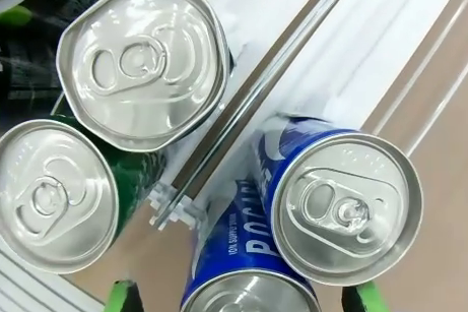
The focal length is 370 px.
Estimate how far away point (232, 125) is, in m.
0.24
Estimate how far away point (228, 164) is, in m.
0.24
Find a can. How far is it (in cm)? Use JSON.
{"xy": [342, 192], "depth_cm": 11.2}
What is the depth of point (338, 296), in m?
0.28
